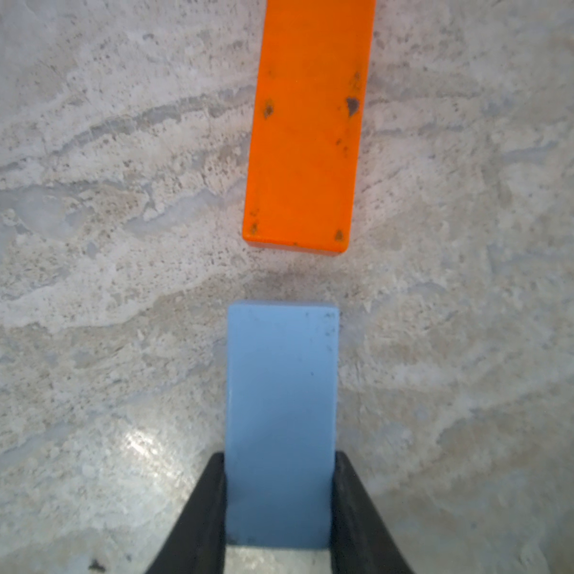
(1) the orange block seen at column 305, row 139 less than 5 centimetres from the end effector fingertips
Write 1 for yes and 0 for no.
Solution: 0
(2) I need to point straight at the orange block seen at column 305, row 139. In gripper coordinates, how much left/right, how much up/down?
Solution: right by 0.5 centimetres; up by 8.2 centimetres
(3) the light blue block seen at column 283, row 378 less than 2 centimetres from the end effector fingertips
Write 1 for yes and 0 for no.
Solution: 0
